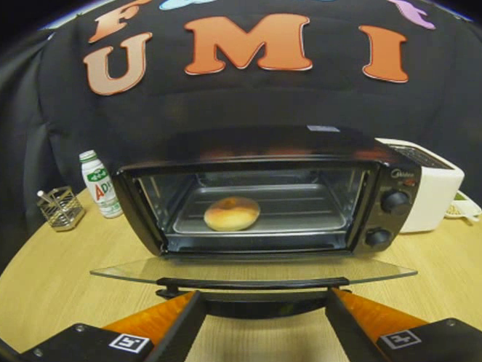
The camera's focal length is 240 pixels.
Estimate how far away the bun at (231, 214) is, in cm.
34.0
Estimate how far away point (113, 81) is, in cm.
57.4
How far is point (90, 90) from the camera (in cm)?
57.9
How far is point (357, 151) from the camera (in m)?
0.265
